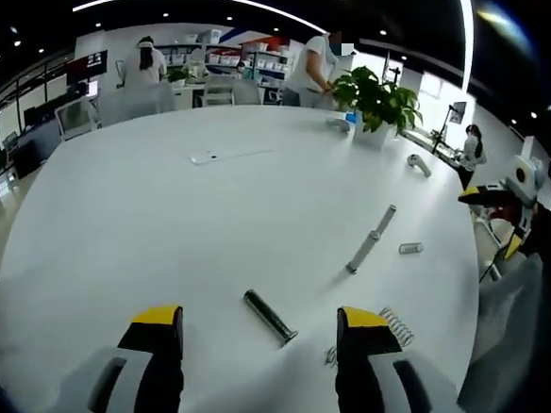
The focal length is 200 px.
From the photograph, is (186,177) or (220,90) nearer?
(186,177)

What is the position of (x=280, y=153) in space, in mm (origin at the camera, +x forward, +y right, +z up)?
(470, 13, 128)

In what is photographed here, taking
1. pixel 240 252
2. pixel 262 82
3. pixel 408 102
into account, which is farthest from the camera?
pixel 262 82

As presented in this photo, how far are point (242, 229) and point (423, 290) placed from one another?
265 mm

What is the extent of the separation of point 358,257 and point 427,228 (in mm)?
263

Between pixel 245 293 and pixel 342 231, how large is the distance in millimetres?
169

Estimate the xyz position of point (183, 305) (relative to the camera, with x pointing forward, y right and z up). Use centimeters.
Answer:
(15.1, -8.3, -9.0)

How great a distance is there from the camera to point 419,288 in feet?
0.677

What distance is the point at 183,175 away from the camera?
0.323 meters

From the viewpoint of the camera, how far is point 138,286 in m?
0.152

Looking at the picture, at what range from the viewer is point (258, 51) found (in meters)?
3.132

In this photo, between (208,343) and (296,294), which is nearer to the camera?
(208,343)

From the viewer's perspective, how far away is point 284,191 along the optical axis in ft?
1.085

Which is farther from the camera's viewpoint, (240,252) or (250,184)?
(250,184)

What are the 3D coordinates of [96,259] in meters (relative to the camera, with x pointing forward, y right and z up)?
(0.156, -0.207, -0.059)

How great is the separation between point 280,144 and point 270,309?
0.450 metres

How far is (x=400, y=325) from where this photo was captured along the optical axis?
0.161 meters

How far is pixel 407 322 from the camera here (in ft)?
0.537

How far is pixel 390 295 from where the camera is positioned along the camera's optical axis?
7.62 inches

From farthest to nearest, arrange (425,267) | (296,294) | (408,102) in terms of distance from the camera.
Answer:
(408,102) > (425,267) > (296,294)

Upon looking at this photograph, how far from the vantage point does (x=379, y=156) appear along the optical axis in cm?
65.9

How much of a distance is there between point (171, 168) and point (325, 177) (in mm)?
310

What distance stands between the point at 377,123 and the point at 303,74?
0.921 metres
